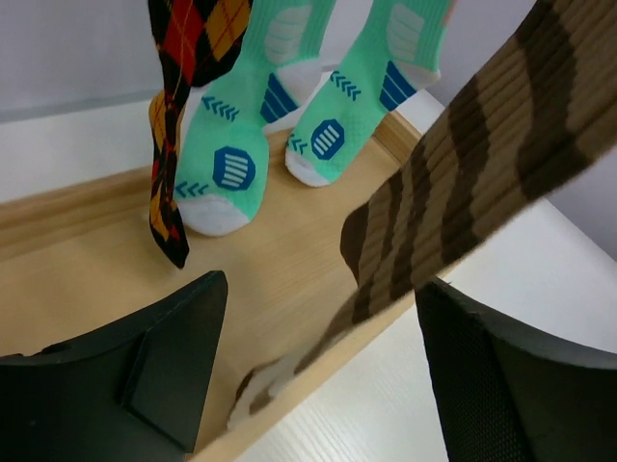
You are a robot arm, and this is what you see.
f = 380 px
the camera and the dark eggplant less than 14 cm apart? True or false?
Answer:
This image doesn't seem to have a dark eggplant in it.
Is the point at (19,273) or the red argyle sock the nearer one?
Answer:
the red argyle sock
